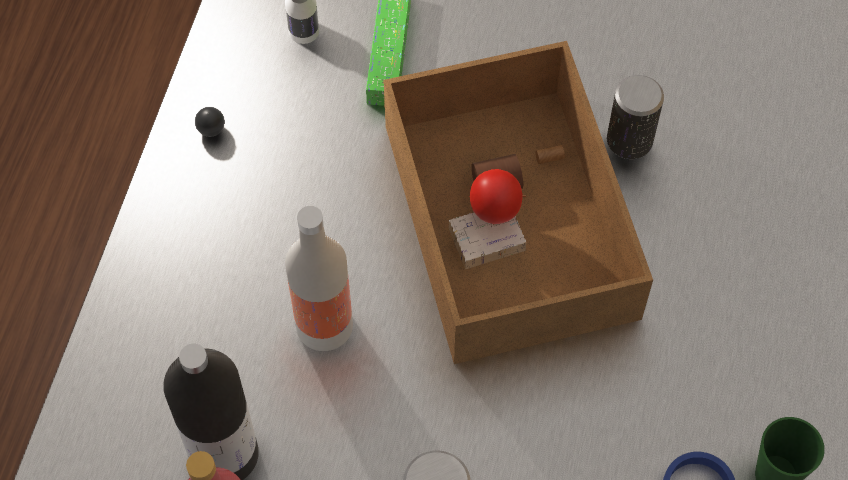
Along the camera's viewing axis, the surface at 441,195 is 2.20 m out.
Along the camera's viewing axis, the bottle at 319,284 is 1.92 m out.
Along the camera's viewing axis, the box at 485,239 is 2.14 m out.
